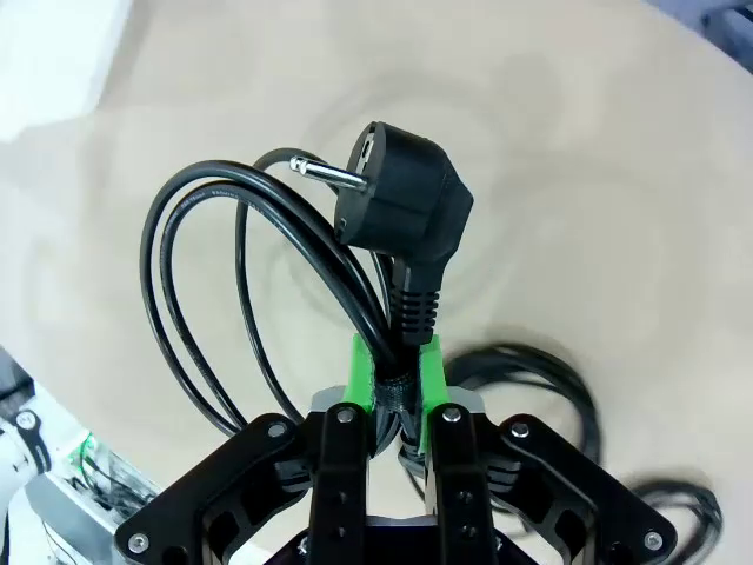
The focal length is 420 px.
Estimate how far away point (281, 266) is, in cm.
29.5
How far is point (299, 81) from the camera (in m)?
0.254
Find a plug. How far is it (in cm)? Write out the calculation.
Position in the image: (404, 200)
Edge pixels: (365, 248), (465, 186)
Apparent size = √((465 - 365)² + (248 - 186)²) = 118 px
Physical size ≈ 3.4 cm
Depth = focal length × physical size / apparent size = 420 × 3.4 / 118 = 12.1 cm
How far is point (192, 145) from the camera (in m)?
0.285
